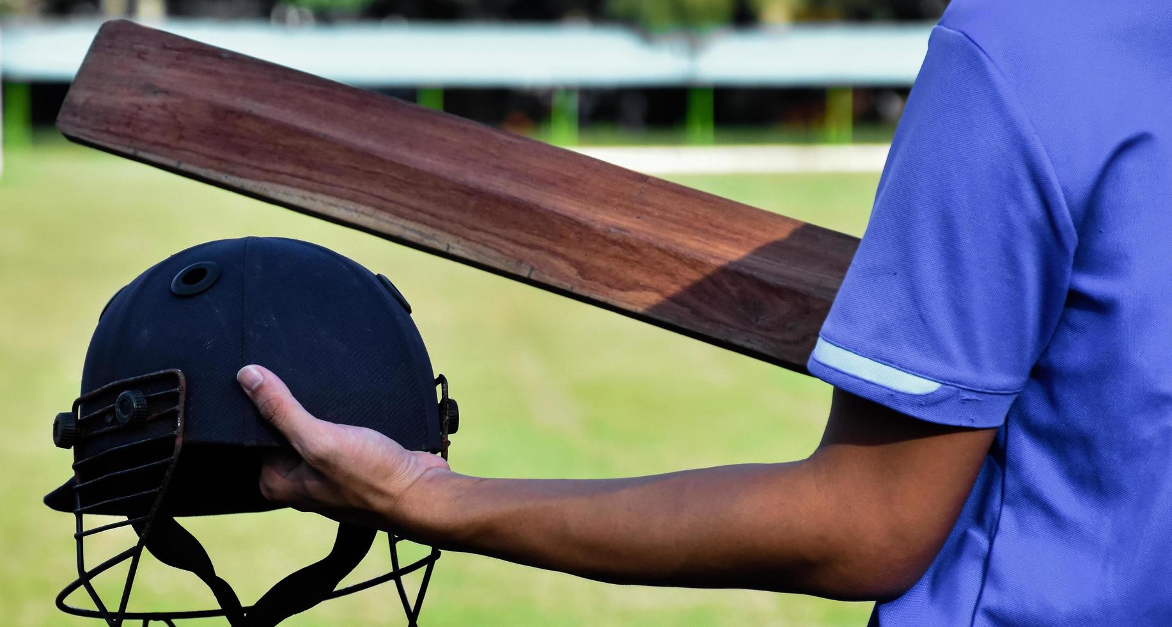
1. Before I pick it up, is the cricket bat wider than 8 centimetres? True or false?
true
2. What is the longest measurement of the shirt sleeve (cm)? Number only.
19.6
